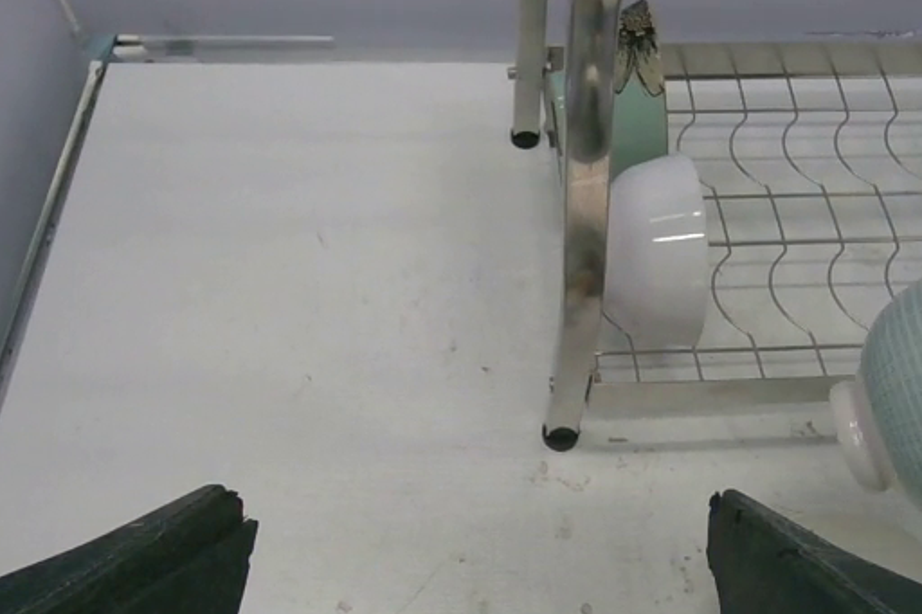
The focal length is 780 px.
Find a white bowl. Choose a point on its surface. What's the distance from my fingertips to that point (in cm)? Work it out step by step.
Where the fingertips would meet: pixel (473, 501), depth: about 14.9 cm
White bowl: pixel (654, 240), depth: about 40.6 cm
Forward = object depth - fingertip depth = 40.6 - 14.9 = 25.7 cm
Right of the fingertips: about 8.6 cm
Down from the fingertips: about -10.7 cm
Total distance = sqrt(forward^2 + right^2 + down^2) = sqrt(25.7^2 + 8.6^2 + (-10.7)^2) = 29.1 cm
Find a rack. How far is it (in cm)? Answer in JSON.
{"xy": [877, 177], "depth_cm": 60.7}
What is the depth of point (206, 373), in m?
0.509
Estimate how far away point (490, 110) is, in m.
0.628
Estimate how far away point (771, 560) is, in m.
0.112
